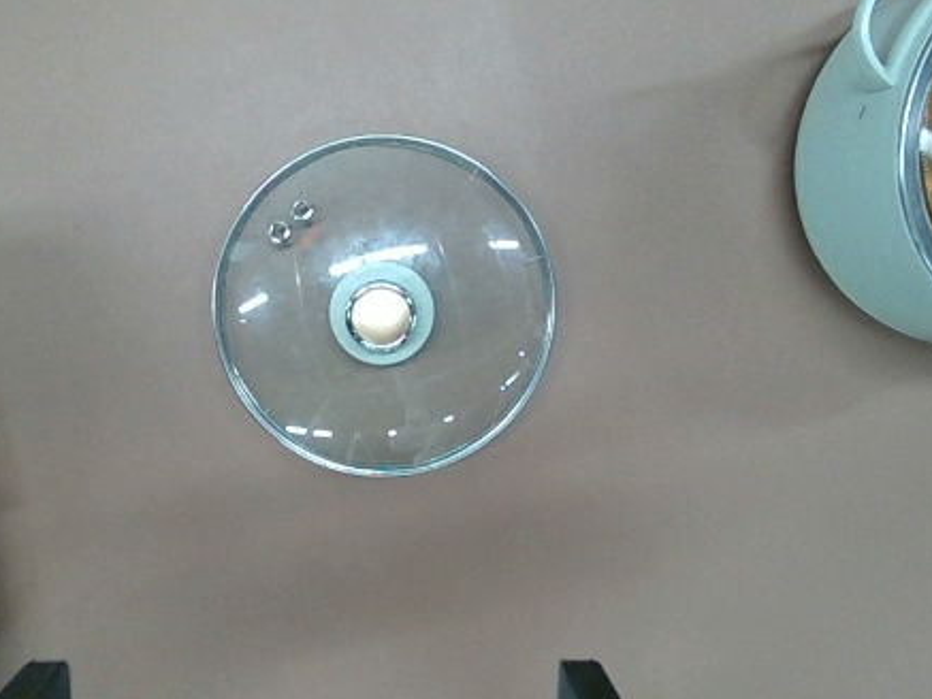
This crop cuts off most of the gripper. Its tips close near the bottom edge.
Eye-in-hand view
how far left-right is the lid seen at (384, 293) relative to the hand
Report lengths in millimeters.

It's 20 millimeters to the right.

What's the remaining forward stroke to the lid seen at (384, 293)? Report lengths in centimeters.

40.5 centimeters in the pointing direction.

